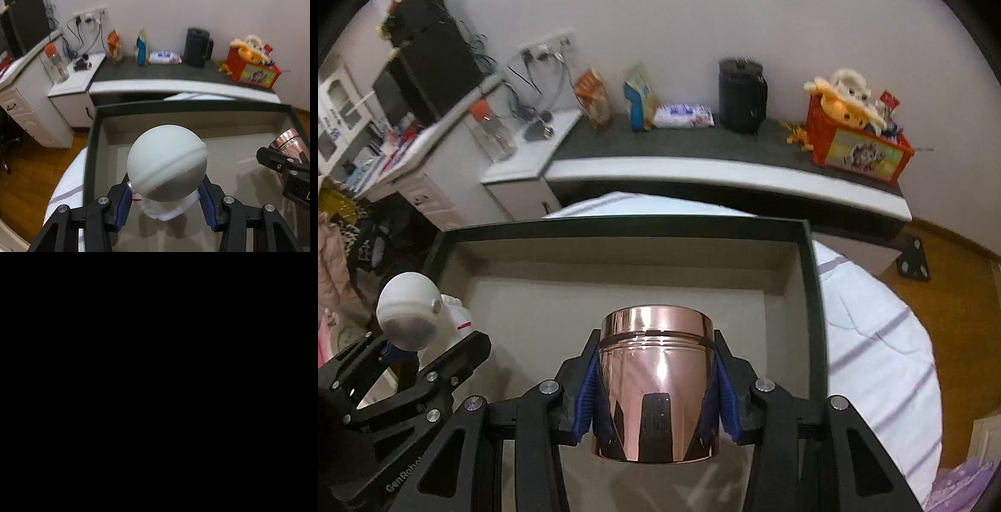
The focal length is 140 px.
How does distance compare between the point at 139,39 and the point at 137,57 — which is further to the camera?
the point at 137,57

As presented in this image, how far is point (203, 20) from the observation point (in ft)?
2.185

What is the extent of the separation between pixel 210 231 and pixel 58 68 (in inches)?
37.69

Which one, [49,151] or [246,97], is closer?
[246,97]

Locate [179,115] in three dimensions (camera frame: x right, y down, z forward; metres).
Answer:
(0.028, -0.013, 0.163)

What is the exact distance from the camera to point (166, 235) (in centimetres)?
11.9

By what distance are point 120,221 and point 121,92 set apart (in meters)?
0.699

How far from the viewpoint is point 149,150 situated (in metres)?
0.081

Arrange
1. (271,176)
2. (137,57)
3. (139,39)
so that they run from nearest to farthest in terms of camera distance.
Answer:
(271,176) → (139,39) → (137,57)

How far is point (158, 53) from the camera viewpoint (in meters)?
0.851

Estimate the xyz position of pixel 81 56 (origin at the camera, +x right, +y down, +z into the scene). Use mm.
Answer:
(-528, -500, 852)

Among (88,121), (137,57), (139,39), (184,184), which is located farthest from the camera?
(88,121)

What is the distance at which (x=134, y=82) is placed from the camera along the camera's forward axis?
2.393 feet

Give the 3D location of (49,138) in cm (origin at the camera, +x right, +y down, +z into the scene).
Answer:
(-76.5, 7.4, 84.4)

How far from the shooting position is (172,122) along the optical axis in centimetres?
17.0

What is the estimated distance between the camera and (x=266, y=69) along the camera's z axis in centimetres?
61.7

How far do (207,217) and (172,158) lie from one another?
0.045m

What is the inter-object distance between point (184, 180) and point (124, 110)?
4.19 inches

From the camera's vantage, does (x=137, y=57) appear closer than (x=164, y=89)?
No

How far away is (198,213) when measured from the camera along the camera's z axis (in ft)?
0.430

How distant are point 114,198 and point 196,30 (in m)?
0.885

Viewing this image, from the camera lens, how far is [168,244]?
0.369 ft
